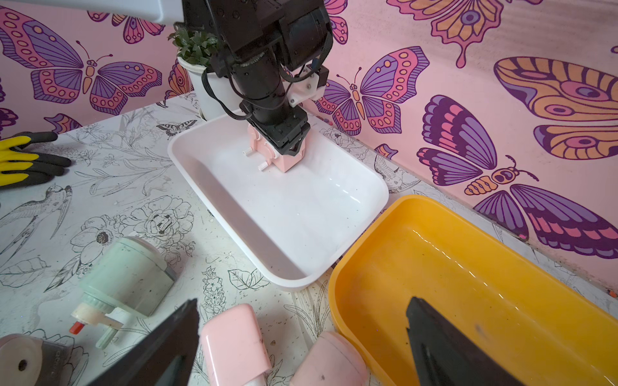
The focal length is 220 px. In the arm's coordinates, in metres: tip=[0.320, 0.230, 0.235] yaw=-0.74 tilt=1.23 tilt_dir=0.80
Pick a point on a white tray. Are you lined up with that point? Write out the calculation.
White tray: at (277, 213)
Where the gripper would land if it went straight down: (286, 376)
Offset right in the picture ≈ -0.030 m
Offset up in the picture ≈ 0.219 m
Picture right, in the arm's axes = (cos(yaw), sin(yaw)) = (cos(-0.74), sin(-0.74)) = (0.738, -0.674)
Picture up, in the arm's axes = (-sin(yaw), cos(yaw)) = (0.674, 0.738)
Move = offset right × picture right + offset up × picture up = -0.030 × (0.738, -0.674) + 0.219 × (0.674, 0.738) = (0.125, 0.182) m
Target = tip + move = (0.320, 0.230) + (0.125, 0.182) = (0.445, 0.412) m
Distance to move = √(0.125² + 0.182²) = 0.221 m
Lined up (within 0.02 m)? 0.221 ≥ 0.02, so no
